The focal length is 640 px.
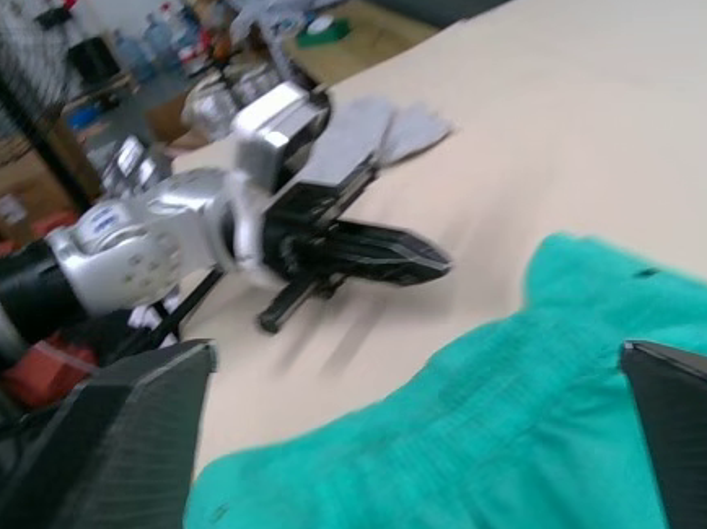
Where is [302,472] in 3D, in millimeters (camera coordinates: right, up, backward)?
(-21, -87, -266)

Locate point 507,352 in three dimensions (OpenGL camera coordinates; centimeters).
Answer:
(6.5, -3.7, -26.5)

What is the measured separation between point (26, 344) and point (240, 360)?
116 mm

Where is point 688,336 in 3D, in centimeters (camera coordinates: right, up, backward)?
(12.8, -2.7, -23.7)

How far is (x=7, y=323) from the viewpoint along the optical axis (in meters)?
0.346

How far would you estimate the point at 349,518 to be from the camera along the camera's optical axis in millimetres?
235

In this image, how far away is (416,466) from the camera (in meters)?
0.242

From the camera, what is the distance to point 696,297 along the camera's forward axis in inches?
9.87

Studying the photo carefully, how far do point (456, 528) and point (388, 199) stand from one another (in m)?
0.280

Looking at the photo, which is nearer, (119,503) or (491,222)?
(119,503)

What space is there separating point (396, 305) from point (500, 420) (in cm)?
12.9

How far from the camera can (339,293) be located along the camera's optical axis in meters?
0.395

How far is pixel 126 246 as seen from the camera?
347 millimetres

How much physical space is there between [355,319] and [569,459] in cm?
17.0

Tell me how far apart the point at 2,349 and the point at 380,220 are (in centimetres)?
23.7

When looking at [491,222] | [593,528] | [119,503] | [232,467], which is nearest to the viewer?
[119,503]

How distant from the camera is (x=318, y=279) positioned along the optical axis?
0.362 metres

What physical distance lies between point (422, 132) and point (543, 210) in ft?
0.576

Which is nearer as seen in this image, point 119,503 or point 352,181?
point 119,503

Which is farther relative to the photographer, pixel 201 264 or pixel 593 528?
pixel 201 264

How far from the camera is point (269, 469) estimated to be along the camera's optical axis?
0.274 m

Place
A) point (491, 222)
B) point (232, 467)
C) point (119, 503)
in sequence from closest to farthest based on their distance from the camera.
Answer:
1. point (119, 503)
2. point (232, 467)
3. point (491, 222)

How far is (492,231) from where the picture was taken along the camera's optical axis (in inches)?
14.84
